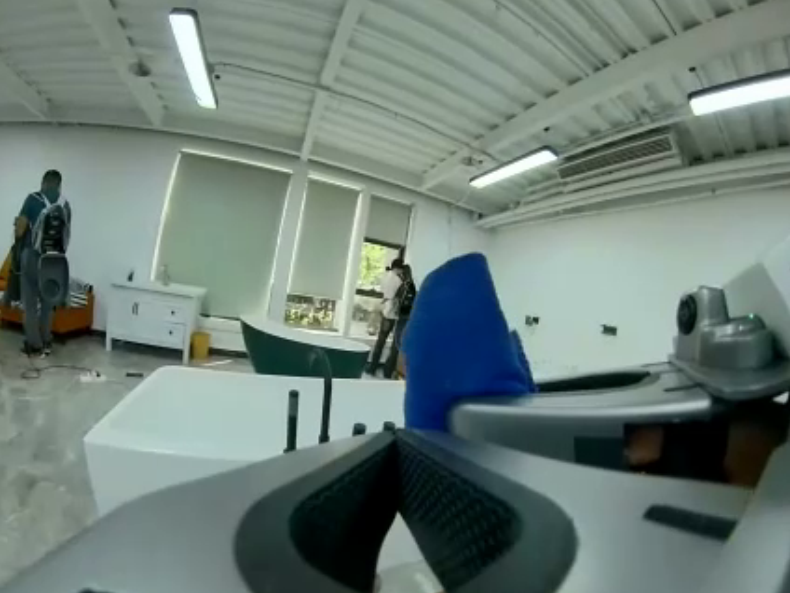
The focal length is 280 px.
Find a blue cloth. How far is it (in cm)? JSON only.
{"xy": [463, 351], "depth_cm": 12.5}
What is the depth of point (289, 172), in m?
3.47
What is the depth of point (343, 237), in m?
3.88
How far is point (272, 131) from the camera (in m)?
3.04
